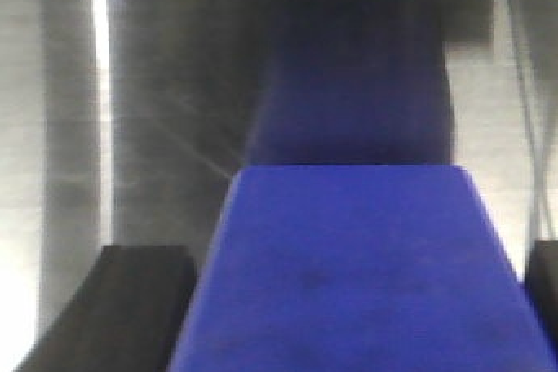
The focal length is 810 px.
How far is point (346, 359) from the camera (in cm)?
8.1
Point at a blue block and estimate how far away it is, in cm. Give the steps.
Pixel: (364, 351)
Edges: (183, 332), (542, 332)
Size in the image = 542 − 183 = 359 px
True size ≈ 3.8 cm
Depth = focal length × true size / size in the image = 810 × 3.8 / 359 = 8.6 cm
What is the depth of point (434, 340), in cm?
8.5
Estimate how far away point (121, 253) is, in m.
0.101
